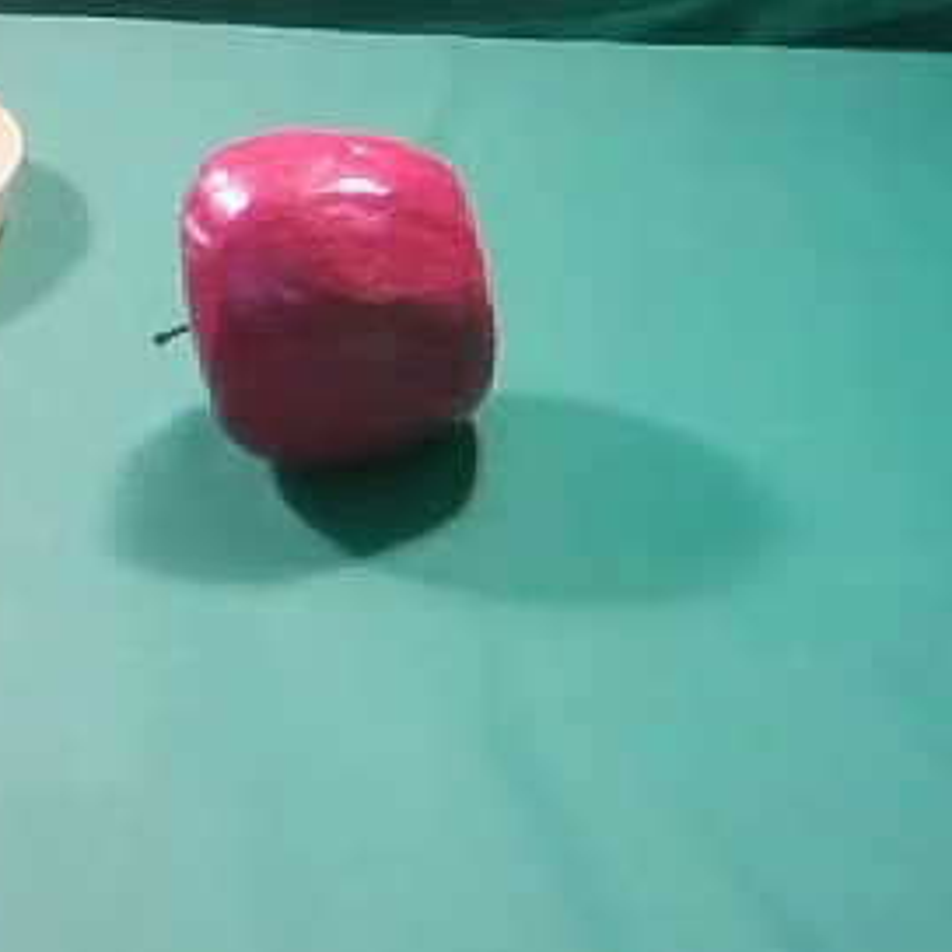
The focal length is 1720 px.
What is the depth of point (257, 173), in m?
0.395
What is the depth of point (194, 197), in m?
0.401
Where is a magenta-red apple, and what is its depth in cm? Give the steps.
Position in the image: (337, 274)
Edges: (312, 130), (363, 459)
Span in the image = √((363 - 312)² + (459 - 130)²) = 333 px
Actual span ≈ 7.9 cm
Distance from the camera = focal length · actual span / span in the image = 1720 · 7.9 / 333 = 40.8 cm
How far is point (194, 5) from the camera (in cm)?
71.3
